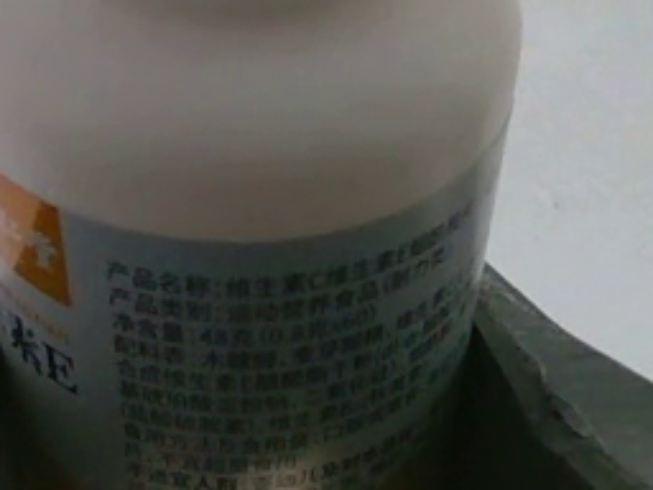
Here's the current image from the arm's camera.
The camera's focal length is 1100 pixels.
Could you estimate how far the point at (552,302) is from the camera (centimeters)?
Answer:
22.8
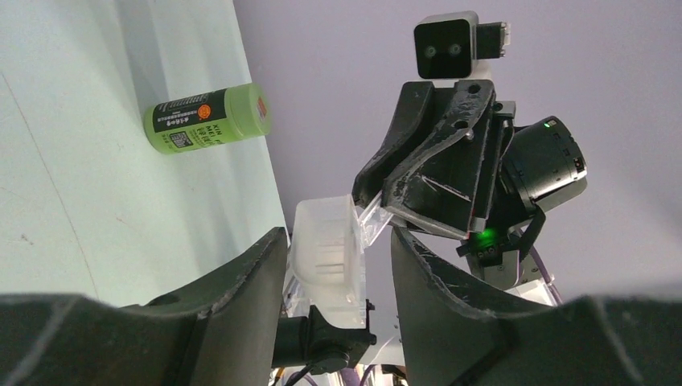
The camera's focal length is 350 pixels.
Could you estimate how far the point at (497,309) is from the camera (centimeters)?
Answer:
6.6
